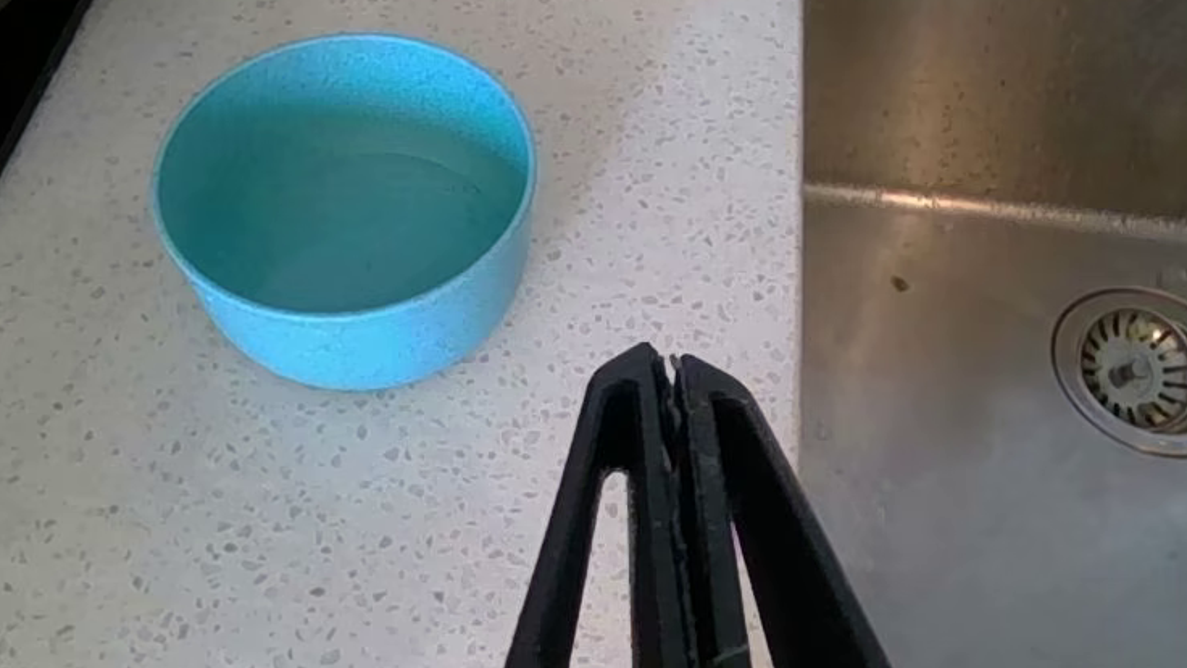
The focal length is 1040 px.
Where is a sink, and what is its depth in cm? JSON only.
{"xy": [1147, 89], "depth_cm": 47.4}
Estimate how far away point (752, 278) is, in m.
0.335
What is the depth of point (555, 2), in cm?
39.9
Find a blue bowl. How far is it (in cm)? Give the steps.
Location: (344, 205)
Opposite edges: (321, 387), (361, 34)
Span in the image = √((361 − 321)² + (387 − 34)²) = 355 px
True span ≈ 11.4 cm
Distance = focal length × true span / span in the image = 1040 × 11.4 / 355 = 33.4 cm
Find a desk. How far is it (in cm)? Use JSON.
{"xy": [20, 654], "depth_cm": 27.8}
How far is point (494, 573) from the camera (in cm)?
28.9
